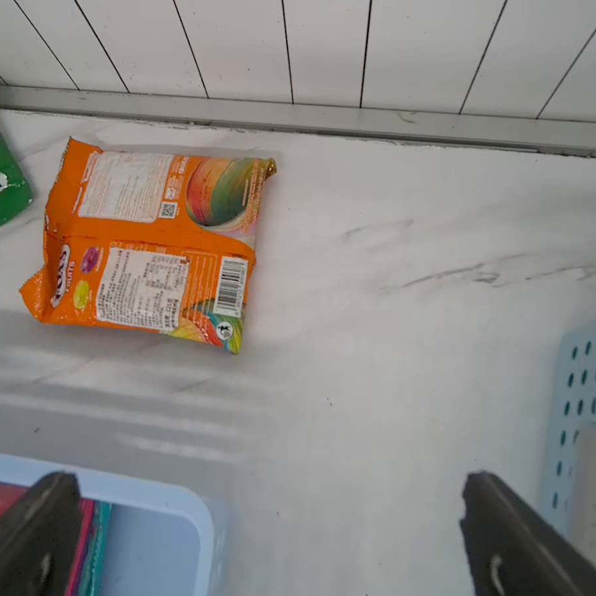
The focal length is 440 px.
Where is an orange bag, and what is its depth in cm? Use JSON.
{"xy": [149, 256], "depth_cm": 29.8}
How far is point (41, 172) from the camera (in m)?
0.368
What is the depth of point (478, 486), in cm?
9.4
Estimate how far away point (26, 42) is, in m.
0.371
